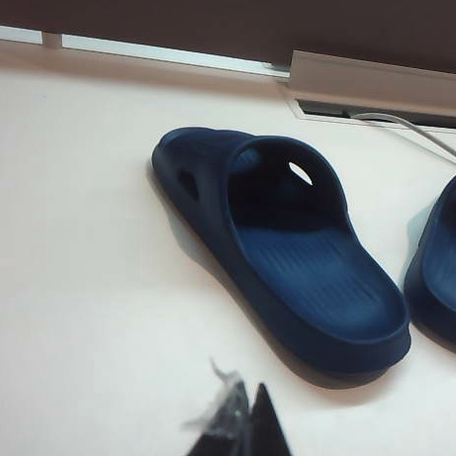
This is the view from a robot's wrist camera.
The remaining forward travel before the fingers are even with the slipper near x=274, y=224 is 23.0 cm.
